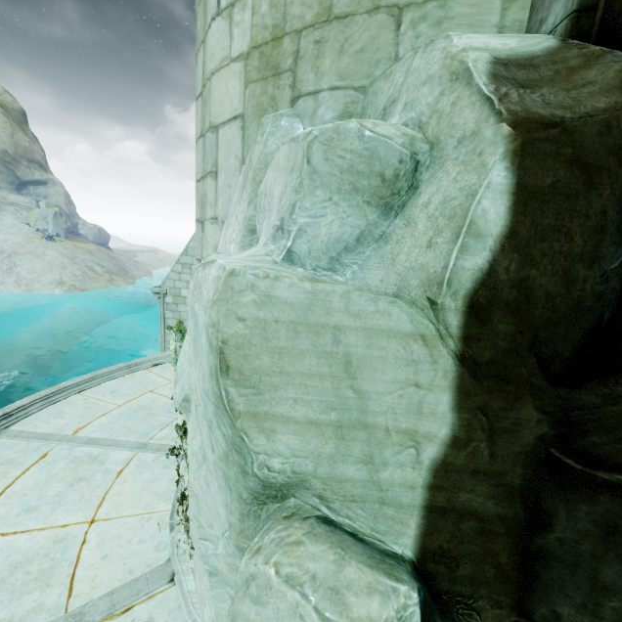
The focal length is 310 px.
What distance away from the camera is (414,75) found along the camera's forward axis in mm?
1438

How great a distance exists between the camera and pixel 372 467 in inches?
45.0

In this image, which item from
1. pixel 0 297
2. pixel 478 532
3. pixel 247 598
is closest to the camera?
pixel 247 598

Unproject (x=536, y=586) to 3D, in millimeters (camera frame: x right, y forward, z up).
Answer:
(783, 1087, -957)

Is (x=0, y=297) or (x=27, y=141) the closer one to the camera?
(x=0, y=297)

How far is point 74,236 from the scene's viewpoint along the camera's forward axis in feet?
169

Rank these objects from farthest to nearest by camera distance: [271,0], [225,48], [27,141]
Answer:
[27,141] > [225,48] > [271,0]

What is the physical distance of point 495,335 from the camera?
44.6 inches

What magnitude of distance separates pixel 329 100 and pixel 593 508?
2.20 metres

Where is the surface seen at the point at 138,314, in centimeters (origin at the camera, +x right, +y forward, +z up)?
(-2000, 3625, -41)

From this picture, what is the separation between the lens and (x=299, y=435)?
1.14 metres

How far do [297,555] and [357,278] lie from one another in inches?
39.6

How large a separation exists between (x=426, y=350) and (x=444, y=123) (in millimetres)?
903

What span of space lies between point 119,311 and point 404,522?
49.6m

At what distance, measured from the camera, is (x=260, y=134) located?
2.05m

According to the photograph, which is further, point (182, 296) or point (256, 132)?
point (182, 296)

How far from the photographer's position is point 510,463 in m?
1.10

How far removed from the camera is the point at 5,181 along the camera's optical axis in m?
49.4

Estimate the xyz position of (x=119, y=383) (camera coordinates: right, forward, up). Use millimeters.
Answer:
(-4848, 7932, -1850)

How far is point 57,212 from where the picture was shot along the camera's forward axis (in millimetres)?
47595

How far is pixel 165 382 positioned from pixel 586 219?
8816 millimetres

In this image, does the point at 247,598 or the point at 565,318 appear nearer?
the point at 247,598

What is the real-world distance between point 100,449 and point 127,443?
1.40 ft
